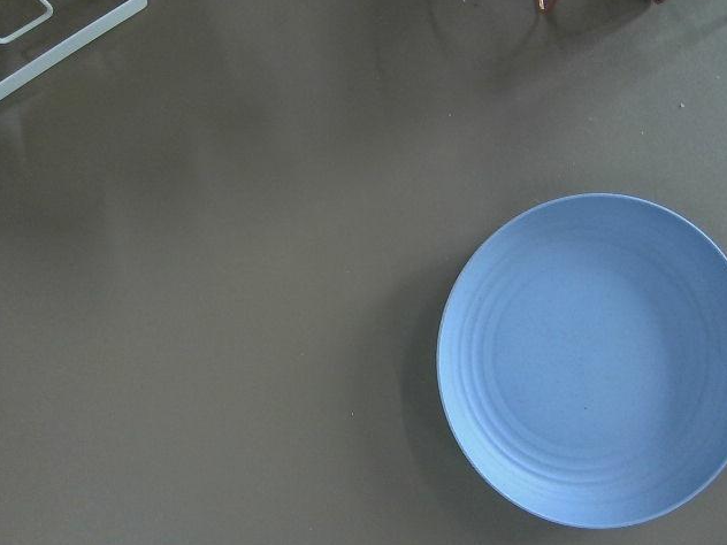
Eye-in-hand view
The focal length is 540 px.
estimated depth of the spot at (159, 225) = 14.6 inches
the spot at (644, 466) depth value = 15.0 inches
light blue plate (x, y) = (589, 358)
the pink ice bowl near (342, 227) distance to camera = Pink ice bowl not visible
